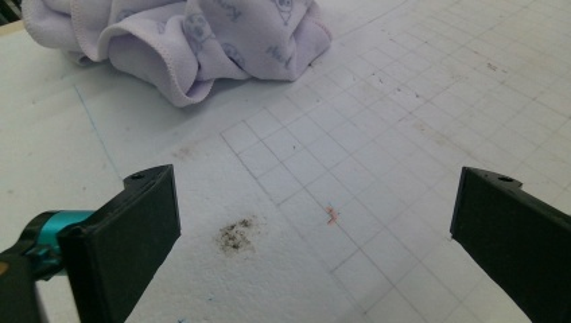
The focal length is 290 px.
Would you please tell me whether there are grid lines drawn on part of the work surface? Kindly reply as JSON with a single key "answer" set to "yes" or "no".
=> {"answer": "yes"}
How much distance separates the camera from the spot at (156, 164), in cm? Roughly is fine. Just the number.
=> 19
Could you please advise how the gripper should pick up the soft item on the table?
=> Pinch a raised fold gently between the jaws and lift it slowly.
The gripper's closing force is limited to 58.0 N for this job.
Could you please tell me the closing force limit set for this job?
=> The closing force limit is 58.0 N.
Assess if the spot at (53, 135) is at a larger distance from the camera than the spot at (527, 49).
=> No.
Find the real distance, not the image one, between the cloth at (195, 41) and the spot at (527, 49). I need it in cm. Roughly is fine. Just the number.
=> 29
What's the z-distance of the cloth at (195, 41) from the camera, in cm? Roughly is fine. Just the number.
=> 21
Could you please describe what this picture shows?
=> A crumpled pale purple cloth with a printed pattern lies on a marked white surface with grid lines and dark smudges, seen between two black gripper jaws.
